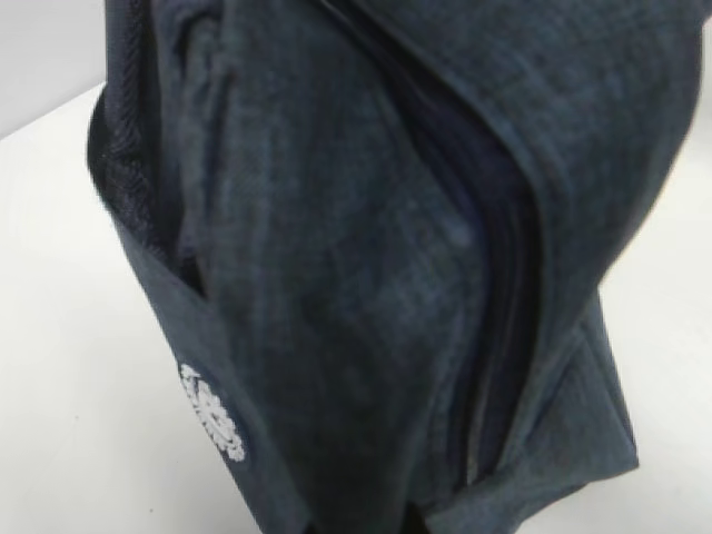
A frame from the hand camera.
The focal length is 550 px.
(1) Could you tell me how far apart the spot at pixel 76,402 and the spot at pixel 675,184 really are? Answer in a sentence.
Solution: Measured in 3D, the distance from the spot at pixel 76,402 to the spot at pixel 675,184 is 306mm.
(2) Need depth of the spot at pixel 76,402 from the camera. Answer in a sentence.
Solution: Relative to the camera, the spot at pixel 76,402 sits at a depth of 252mm.
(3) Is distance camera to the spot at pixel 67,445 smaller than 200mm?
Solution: No
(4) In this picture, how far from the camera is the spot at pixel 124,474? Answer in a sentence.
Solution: The distance between the lens and the spot at pixel 124,474 is 227mm.
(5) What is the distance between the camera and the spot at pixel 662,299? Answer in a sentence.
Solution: The camera sees the spot at pixel 662,299 at a depth of 239mm.
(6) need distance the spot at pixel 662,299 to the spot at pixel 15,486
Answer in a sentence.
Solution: From the spot at pixel 662,299 to the spot at pixel 15,486 it is 286mm.
